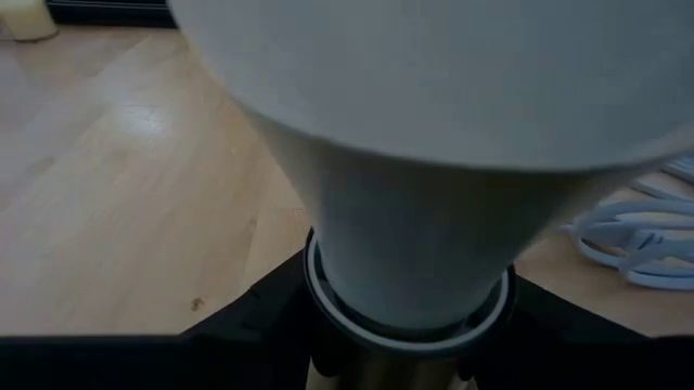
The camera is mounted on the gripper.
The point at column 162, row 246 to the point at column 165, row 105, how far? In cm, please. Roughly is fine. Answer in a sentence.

The vector from the point at column 162, row 246 to the point at column 165, row 105 has a length of 14 centimetres.

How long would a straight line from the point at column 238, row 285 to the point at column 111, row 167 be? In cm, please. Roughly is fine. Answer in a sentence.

The straight-line distance between the point at column 238, row 285 and the point at column 111, row 167 is 12 centimetres.

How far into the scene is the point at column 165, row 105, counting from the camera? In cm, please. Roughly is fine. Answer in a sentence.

The z-distance from the camera to the point at column 165, row 105 is 26 centimetres.

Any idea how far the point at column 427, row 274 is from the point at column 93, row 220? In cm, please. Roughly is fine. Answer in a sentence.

Measured in 3D, the distance from the point at column 427, row 274 to the point at column 93, row 220 is 18 centimetres.

